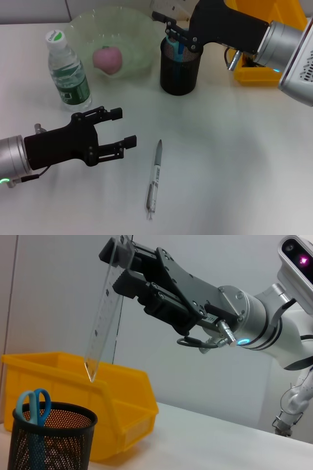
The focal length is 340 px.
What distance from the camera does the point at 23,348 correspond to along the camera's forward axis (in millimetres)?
576

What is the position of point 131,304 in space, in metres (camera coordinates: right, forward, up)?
(-0.066, 0.900, 0.127)

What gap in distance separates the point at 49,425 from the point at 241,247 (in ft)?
2.08

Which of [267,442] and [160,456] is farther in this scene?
[267,442]

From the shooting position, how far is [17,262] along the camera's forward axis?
1.731 ft

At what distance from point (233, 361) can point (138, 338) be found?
0.25 meters

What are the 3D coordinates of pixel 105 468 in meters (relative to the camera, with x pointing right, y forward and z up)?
(-0.070, 0.466, -0.160)

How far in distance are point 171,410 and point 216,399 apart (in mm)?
124

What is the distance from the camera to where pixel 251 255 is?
2.658 ft

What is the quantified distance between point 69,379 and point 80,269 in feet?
1.01

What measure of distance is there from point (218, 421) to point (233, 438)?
0.10m

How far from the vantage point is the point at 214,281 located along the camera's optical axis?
837 millimetres

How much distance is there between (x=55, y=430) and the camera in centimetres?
30.1

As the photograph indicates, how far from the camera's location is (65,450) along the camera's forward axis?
0.31 m

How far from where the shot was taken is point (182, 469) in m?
0.51

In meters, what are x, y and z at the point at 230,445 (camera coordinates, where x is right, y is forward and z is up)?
(0.140, 0.646, -0.176)

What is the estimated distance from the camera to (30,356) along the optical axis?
55.4 cm

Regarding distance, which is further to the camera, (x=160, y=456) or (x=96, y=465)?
(x=160, y=456)

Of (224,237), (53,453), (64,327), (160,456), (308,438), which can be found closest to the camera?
(53,453)

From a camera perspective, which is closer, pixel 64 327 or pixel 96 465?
pixel 96 465

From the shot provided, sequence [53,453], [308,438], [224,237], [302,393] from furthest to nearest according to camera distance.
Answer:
[308,438] > [302,393] > [224,237] > [53,453]

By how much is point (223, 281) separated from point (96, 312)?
316 mm

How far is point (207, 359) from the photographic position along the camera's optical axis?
85.3cm
